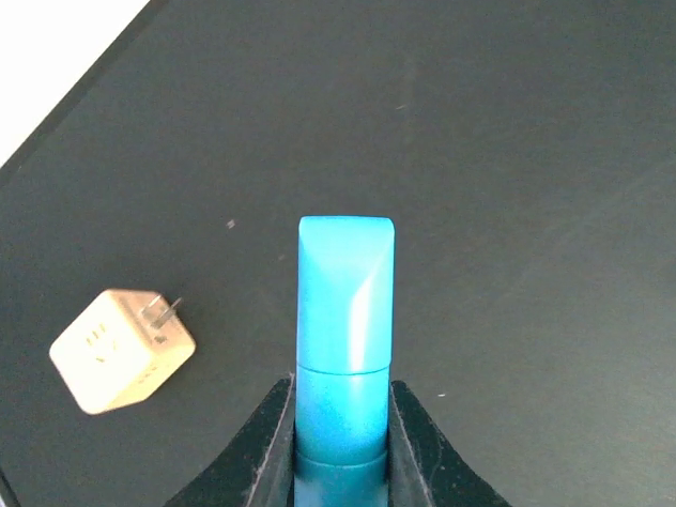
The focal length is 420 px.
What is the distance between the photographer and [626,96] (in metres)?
0.251

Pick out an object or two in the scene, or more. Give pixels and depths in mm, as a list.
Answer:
- bright blue plastic plug [346, 297]: 80 mm
- beige cube charger [122, 351]: 251 mm

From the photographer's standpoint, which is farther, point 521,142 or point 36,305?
point 36,305

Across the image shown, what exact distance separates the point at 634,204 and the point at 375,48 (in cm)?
19.5

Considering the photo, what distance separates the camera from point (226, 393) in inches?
11.51

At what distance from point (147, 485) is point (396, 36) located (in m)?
0.366

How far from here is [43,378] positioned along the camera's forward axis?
13.19 inches

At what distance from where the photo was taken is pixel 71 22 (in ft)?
1.183

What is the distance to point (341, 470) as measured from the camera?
81 mm

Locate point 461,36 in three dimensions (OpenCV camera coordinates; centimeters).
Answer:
(8.3, -14.6, 28.2)

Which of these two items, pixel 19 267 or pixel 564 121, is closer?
pixel 564 121

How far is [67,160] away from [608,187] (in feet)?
1.342

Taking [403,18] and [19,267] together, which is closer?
[403,18]

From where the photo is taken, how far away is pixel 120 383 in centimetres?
25.3

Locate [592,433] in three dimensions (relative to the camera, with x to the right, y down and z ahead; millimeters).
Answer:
(144, 102, 234)

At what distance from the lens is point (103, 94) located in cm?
35.6

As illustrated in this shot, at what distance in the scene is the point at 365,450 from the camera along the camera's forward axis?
0.266 feet

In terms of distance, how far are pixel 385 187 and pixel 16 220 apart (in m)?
0.324
